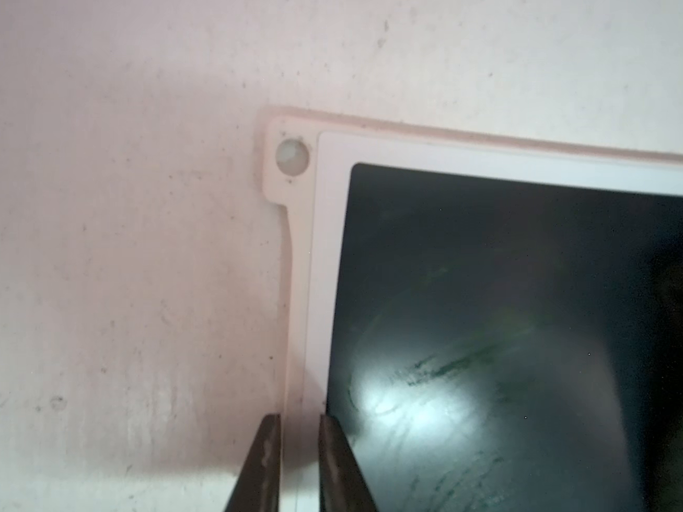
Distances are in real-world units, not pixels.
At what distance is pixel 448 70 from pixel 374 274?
5.1cm

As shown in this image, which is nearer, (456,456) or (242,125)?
(242,125)

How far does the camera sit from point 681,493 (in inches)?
5.07

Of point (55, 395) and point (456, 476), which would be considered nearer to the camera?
point (55, 395)

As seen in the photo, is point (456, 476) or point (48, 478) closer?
point (48, 478)

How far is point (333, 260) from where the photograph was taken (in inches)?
3.58

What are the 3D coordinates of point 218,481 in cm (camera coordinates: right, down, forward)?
(-3.5, 6.0, 9.8)

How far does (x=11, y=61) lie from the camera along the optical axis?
68 millimetres

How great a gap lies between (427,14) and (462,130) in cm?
2.7

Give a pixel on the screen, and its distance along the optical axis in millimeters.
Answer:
[498,311], 105 millimeters

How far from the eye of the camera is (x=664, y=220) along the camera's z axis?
11.0 centimetres

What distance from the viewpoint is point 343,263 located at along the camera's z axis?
92mm

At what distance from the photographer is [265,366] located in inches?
3.73

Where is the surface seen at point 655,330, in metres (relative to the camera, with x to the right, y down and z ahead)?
(0.089, 0.020, 0.116)

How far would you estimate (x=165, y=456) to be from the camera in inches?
3.68

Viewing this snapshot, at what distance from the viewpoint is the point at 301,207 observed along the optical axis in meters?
0.09

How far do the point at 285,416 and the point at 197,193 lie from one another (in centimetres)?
6.1

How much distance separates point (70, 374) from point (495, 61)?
0.432 ft
